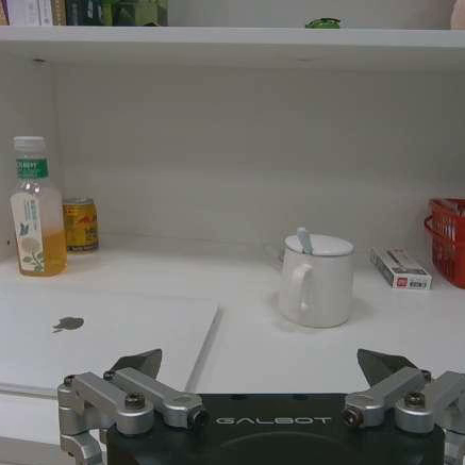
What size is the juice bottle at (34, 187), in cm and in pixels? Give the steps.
Real span ≈ 20.1 cm
Endpoints: (30, 136), (43, 276)
Apparent span = √((43 − 30)² + (276 − 136)²) = 141 px
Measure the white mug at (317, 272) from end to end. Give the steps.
Real span ≈ 11.1 cm
Endpoints: (313, 325), (320, 235)
Apparent span = √((320 − 313)² + (325 − 235)²) = 90 px
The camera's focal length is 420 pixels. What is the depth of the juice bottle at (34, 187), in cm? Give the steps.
Depth = focal length × real span / apparent span = 420 × 20.1 / 141 = 59.9 cm
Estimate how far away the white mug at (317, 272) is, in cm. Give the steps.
Depth = focal length × real span / apparent span = 420 × 11.1 / 90 = 51.8 cm
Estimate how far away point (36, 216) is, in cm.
59.5
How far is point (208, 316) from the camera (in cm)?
49.5
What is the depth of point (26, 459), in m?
0.320
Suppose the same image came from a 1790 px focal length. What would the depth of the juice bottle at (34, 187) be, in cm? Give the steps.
Depth = focal length × real span / apparent span = 1790 × 20.1 / 141 = 255.2 cm
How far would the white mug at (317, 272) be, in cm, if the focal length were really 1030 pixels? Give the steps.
Depth = focal length × real span / apparent span = 1030 × 11.1 / 90 = 127.0 cm
